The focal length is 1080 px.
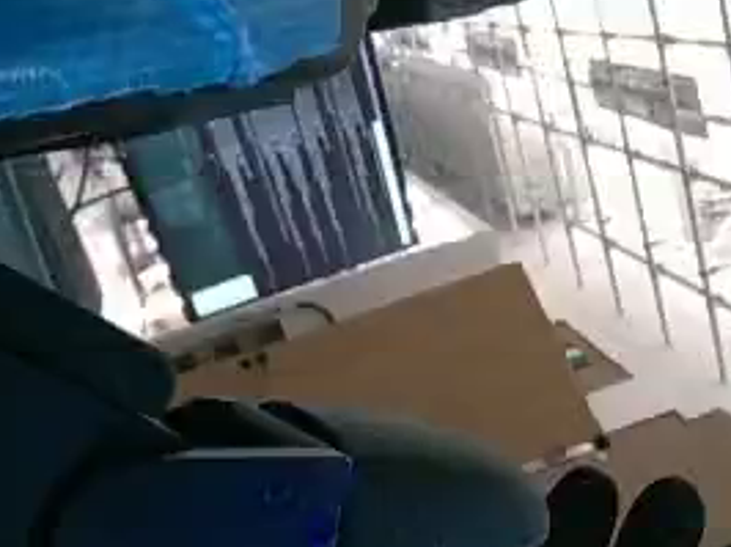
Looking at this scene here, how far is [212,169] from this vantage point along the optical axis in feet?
4.414

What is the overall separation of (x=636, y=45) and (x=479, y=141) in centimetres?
117.0

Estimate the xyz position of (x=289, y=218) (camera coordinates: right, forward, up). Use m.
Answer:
(-0.098, 1.407, 0.072)

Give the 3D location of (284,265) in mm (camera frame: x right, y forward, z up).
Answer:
(-108, 1439, 11)

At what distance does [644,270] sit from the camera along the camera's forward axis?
4815 millimetres

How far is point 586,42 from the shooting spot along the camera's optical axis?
4.747 meters

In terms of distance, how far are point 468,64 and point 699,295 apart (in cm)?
170.6

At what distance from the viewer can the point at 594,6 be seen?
4.533 m

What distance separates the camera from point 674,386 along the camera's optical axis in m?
4.177

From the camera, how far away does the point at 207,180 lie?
1349 mm

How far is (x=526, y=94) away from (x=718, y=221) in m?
1.463

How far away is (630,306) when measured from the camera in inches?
195.13

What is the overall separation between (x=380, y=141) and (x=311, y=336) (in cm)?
273.0

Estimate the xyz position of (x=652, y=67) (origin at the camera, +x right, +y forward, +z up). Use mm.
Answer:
(1145, 4295, 823)

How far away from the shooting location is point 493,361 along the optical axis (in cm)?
383.7

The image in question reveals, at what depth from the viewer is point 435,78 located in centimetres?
534.7

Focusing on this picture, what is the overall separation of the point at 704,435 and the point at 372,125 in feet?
7.595

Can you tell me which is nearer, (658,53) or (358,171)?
(358,171)

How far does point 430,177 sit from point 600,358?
1.411m
